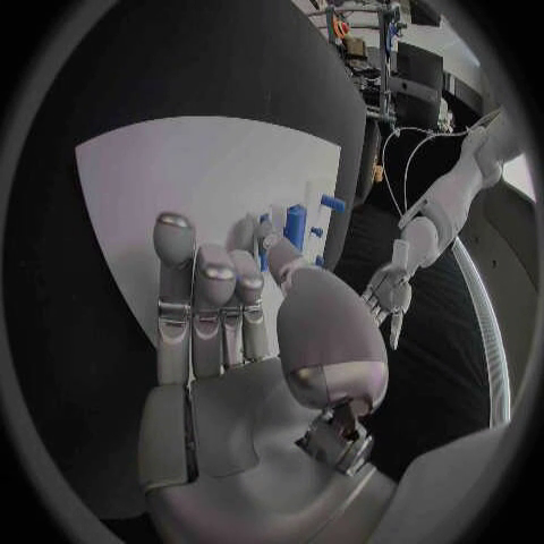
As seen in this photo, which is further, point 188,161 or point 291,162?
point 291,162

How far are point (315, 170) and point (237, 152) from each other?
16.1cm

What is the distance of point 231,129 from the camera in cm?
9.7

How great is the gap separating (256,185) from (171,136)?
0.282 feet

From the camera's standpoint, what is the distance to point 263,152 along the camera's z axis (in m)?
0.130

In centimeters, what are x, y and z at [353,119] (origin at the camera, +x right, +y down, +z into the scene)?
(23.8, -34.3, 30.7)

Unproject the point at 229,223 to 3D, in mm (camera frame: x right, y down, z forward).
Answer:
(-34, -34, 130)

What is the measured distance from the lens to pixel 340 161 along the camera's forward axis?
0.320m

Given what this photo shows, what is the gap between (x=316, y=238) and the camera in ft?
1.045

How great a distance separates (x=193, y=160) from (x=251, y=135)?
5.7 centimetres

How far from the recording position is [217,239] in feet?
0.412

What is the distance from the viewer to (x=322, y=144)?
218 mm

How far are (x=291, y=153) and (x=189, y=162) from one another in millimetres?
128

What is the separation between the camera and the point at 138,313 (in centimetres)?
8.5

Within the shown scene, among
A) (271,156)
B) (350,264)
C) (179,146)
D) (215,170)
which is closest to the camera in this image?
(179,146)

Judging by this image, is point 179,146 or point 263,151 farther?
point 263,151

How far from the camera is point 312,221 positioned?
0.267 m

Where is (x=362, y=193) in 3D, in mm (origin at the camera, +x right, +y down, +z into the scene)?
(840, -565, 1147)

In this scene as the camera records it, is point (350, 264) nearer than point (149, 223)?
No

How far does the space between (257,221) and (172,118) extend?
11.0cm

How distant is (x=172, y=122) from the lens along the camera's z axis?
0.211 feet

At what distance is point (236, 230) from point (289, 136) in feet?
0.364

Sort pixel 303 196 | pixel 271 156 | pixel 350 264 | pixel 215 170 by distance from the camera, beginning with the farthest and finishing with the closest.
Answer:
1. pixel 350 264
2. pixel 303 196
3. pixel 271 156
4. pixel 215 170
